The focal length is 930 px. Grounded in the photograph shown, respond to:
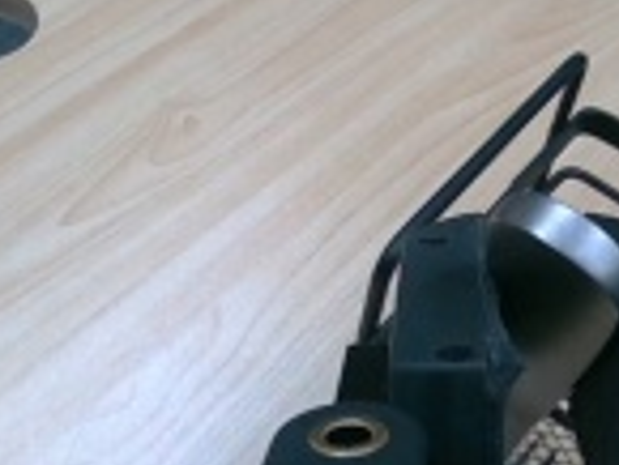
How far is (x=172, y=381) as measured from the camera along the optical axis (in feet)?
0.94

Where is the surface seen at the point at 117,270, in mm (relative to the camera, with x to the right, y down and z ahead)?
(-60, 13, 314)

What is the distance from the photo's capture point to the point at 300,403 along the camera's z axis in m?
0.28

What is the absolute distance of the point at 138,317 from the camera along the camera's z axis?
30.2 centimetres

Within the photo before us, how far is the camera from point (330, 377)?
288mm

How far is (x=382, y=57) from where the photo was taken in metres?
0.39

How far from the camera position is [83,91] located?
1.207 feet

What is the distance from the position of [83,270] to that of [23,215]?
31 millimetres

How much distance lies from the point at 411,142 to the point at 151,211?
0.10 m

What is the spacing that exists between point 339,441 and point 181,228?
0.832 feet

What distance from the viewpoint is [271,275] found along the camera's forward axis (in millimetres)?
315

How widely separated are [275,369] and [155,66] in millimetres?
146

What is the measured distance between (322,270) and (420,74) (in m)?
0.11

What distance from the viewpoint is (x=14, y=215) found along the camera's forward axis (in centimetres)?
32.7

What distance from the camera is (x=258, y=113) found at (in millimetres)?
365

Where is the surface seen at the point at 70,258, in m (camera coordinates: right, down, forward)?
(-0.075, 0.009, 0.316)

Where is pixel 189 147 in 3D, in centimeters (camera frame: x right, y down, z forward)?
(-4.1, -3.0, 35.2)
